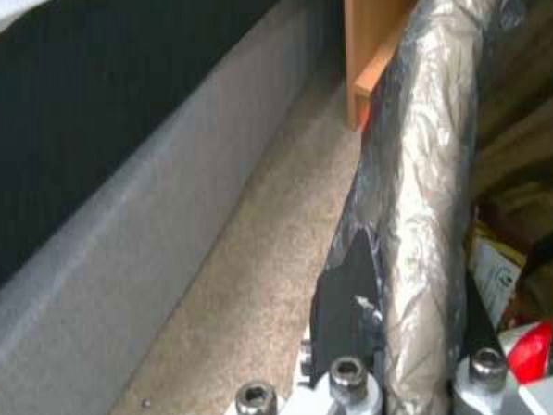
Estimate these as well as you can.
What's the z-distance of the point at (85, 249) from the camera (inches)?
Approximately 17.0 inches
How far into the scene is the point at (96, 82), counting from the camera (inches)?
Approximately 16.2 inches
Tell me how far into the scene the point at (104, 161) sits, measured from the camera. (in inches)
Approximately 17.4 inches
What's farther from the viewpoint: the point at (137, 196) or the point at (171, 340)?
The point at (171, 340)
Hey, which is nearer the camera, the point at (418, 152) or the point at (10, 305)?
The point at (418, 152)
